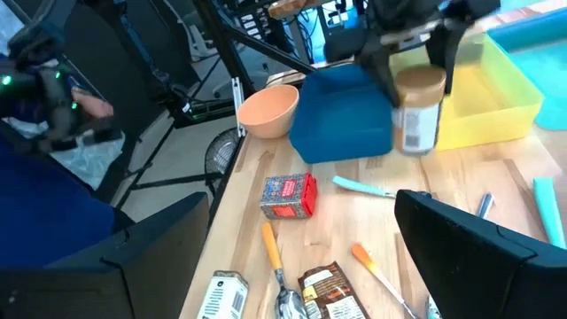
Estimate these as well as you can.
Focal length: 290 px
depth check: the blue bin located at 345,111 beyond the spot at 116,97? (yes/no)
No
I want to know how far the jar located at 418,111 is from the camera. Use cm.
33.1 centimetres
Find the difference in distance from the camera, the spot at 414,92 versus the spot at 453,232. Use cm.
23.7 centimetres
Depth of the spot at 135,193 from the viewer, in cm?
234.9 centimetres
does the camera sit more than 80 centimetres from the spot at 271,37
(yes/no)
Yes
